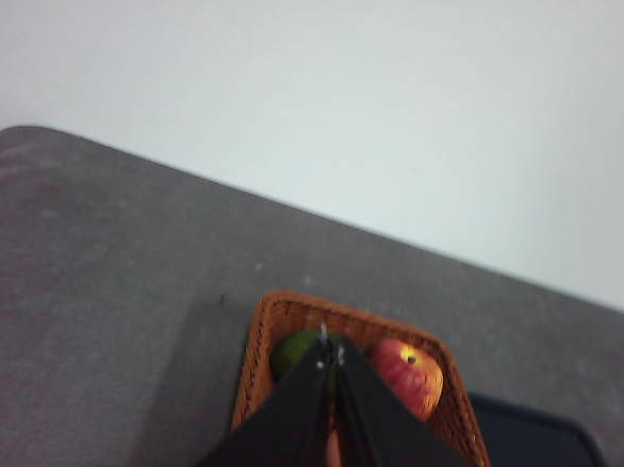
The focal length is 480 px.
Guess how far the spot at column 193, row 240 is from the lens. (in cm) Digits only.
60.6
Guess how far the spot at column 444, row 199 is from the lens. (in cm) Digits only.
77.0
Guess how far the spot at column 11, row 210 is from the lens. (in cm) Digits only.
54.0
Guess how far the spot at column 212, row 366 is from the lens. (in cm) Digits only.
44.3
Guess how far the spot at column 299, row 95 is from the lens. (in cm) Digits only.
69.6
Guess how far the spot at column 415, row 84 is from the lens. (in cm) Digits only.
68.4
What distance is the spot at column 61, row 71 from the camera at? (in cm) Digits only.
69.2
